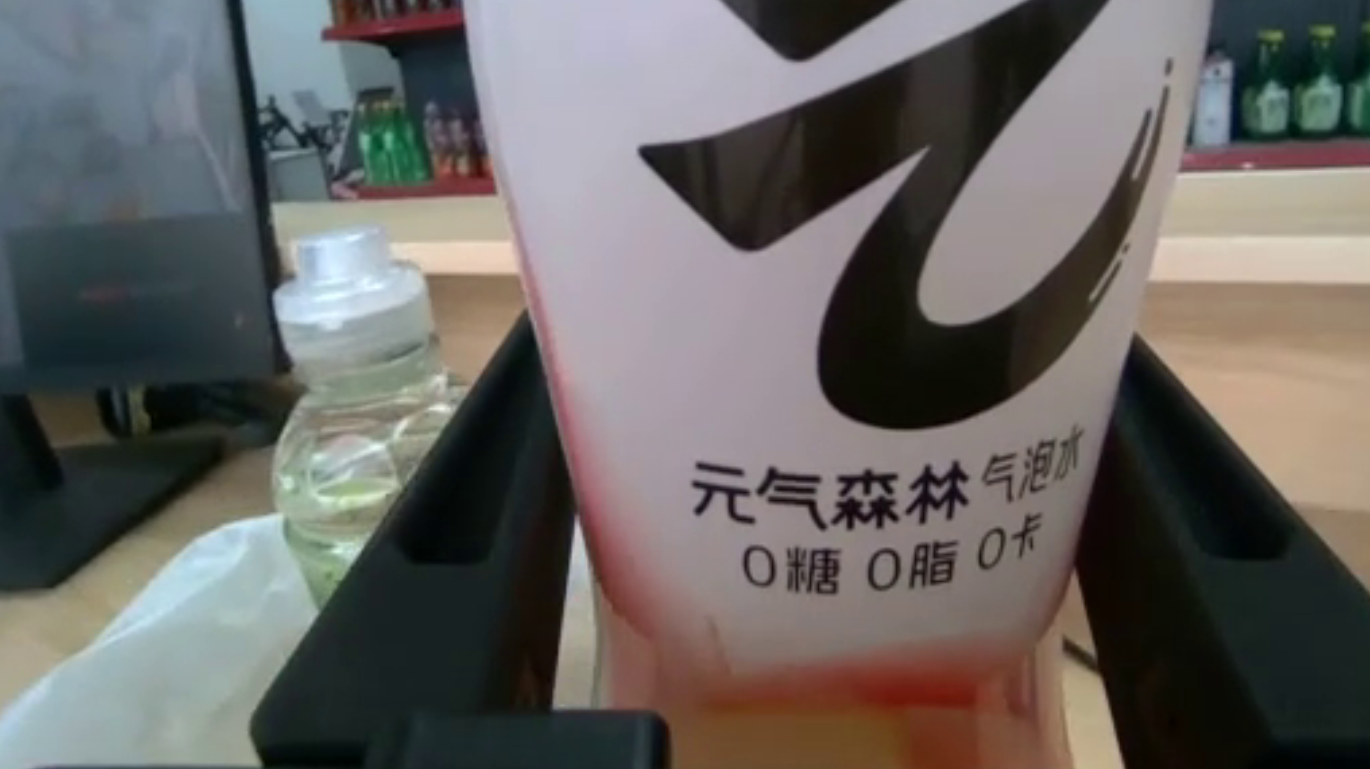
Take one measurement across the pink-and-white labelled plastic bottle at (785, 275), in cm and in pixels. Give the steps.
Physical size ≈ 5.3 cm
Edge pixels: (524, 275), (1144, 275)
Size in pixels = 1144 - 524 = 620 px
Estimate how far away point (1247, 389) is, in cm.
47.2
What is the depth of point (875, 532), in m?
0.08
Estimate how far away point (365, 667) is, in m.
0.07
